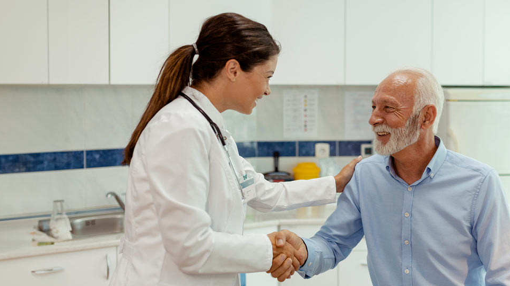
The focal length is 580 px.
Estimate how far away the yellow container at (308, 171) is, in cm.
366.2
